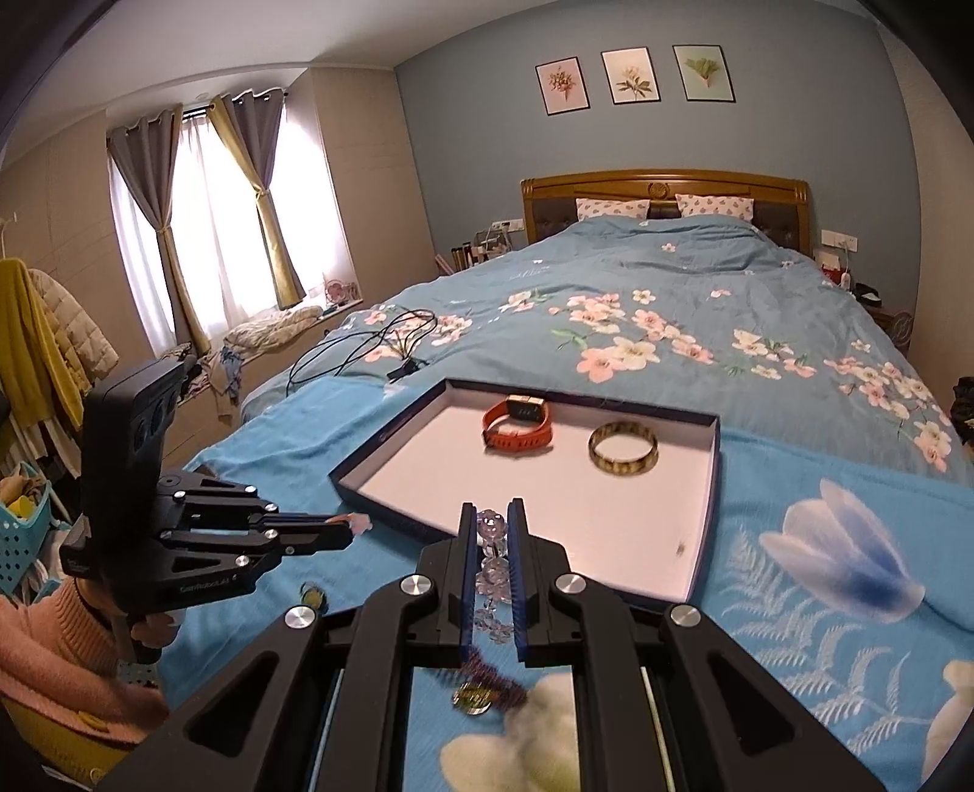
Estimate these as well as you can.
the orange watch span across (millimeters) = 67
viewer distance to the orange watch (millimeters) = 374
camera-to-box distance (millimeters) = 241
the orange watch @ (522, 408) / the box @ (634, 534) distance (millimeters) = 176
